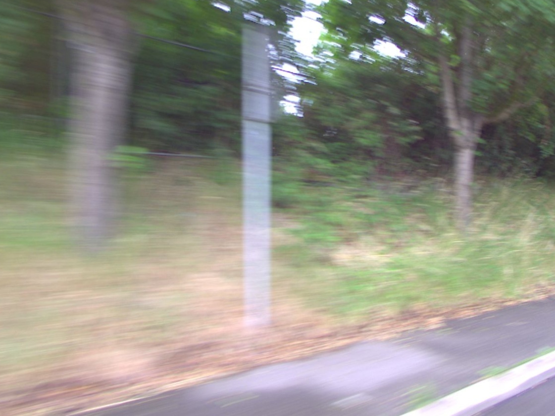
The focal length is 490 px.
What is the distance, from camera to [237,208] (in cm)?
712

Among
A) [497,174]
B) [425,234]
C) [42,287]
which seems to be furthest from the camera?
[497,174]

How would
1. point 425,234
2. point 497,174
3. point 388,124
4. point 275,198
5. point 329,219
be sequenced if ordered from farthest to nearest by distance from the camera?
point 497,174 > point 388,124 > point 425,234 > point 275,198 > point 329,219

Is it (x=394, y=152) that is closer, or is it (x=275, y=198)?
(x=275, y=198)

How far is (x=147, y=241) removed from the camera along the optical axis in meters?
5.70

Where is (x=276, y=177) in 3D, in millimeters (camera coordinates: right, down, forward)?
(-25, -479, 7978)

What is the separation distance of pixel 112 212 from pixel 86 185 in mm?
697

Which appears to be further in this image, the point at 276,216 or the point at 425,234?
the point at 425,234

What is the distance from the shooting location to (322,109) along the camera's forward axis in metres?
9.89

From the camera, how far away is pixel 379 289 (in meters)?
6.98

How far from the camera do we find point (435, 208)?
33.2 feet

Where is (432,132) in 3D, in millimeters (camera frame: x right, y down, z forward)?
(4053, -1894, 12874)

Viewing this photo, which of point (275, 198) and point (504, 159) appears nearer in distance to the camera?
point (275, 198)

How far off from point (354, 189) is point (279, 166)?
1761 mm

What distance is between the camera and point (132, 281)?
16.2ft

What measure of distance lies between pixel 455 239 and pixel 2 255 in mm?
7240

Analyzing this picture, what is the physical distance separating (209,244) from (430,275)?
3.40 meters

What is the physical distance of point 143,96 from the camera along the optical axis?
7845 millimetres

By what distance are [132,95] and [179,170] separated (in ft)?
4.35

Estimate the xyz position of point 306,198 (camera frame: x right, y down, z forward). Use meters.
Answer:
(0.47, -0.15, 7.97)

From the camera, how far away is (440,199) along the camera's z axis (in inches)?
406

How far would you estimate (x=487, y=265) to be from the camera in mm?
8441

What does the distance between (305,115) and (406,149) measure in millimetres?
3207
